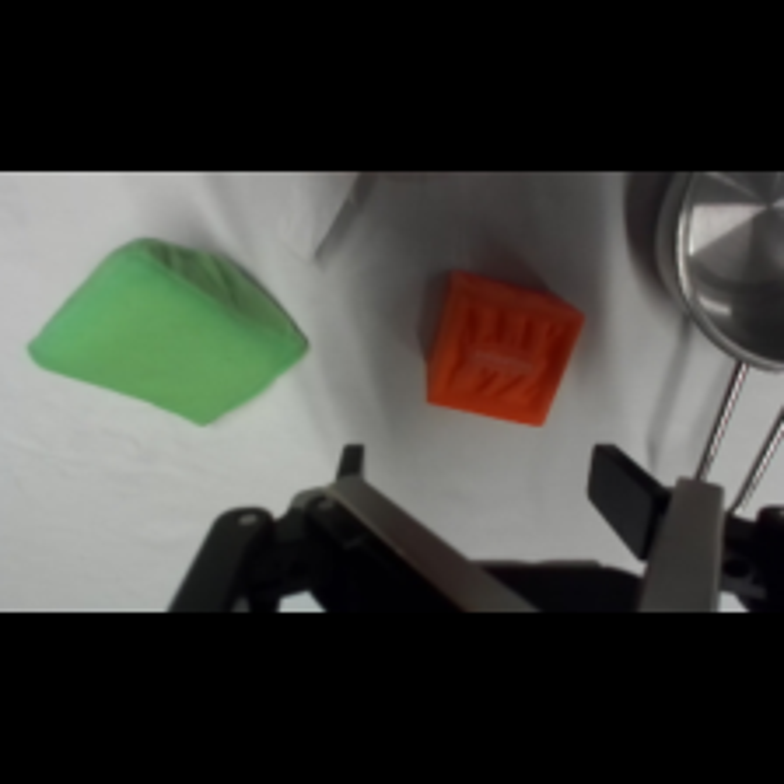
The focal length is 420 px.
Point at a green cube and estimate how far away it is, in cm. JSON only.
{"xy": [190, 337], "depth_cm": 20.0}
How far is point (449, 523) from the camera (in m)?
0.284
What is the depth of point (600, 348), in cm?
23.2
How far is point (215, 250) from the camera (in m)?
0.225
